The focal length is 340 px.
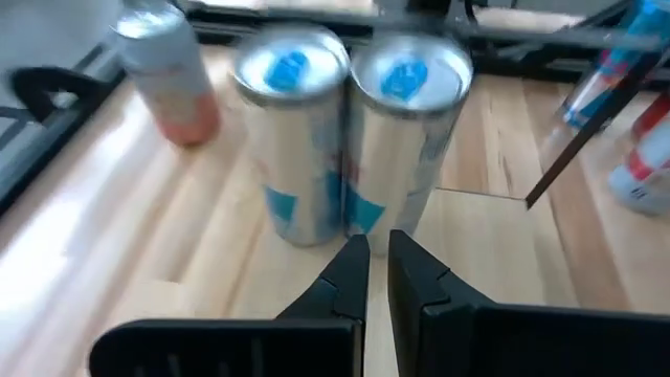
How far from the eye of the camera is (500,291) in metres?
0.226

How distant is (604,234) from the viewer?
0.303 metres

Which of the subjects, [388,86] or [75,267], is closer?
[388,86]

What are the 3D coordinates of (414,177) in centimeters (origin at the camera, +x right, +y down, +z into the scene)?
(3.9, -0.7, 17.3)

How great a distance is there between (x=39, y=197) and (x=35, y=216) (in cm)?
2.2

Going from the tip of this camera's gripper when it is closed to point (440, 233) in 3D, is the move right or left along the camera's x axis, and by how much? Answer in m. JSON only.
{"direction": "right", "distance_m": 0.066}

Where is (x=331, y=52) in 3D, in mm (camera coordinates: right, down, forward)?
(-3, -63, 155)

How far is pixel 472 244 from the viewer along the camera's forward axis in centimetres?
24.6

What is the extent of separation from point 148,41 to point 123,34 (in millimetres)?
22

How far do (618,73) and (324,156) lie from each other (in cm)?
33.3

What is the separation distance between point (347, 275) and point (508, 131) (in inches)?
14.58

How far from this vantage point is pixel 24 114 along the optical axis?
1.305ft

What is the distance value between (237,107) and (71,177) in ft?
0.599

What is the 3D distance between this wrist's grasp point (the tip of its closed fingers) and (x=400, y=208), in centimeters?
9.0

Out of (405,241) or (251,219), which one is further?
(251,219)

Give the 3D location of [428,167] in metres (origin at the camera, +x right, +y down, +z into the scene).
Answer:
(0.046, -0.012, 0.171)

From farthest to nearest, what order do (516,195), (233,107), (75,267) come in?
(233,107)
(516,195)
(75,267)

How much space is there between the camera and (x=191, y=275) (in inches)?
10.95

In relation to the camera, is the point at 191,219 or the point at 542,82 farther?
the point at 542,82

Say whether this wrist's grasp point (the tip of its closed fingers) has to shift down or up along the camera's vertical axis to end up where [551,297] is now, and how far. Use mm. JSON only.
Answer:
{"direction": "down", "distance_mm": 66}

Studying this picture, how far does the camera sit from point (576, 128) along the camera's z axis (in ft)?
1.255

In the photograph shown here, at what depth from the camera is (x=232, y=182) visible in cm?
33.5

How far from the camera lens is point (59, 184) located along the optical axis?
330mm

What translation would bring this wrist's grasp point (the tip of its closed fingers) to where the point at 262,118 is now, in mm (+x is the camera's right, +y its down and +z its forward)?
(-44, -52, 43)

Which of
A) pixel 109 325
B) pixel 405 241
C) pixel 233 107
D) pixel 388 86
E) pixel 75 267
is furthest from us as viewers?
pixel 233 107

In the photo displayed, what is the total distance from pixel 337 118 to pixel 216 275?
18.6cm

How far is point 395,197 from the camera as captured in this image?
0.186 metres
